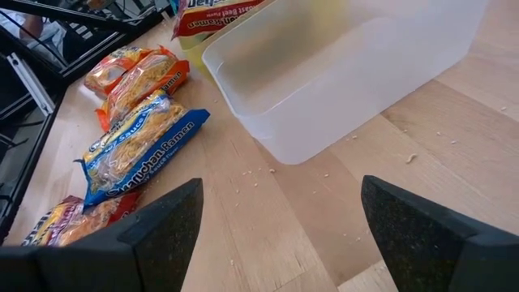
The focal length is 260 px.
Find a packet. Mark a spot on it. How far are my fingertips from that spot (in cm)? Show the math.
Where the fingertips would meet: at (284, 190), depth: about 10.9 cm
Packet: at (132, 151), depth: about 25.4 cm
Forward = object depth - fingertip depth = 25.4 - 10.9 = 14.5 cm
Right of the fingertips: about -13.3 cm
Down from the fingertips: about -1.3 cm
Distance = sqrt(forward^2 + right^2 + down^2) = sqrt(14.5^2 + (-13.3)^2 + (-1.3)^2) = 19.7 cm
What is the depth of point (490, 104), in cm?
16.5
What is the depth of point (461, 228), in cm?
6.4
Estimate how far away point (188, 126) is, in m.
0.27
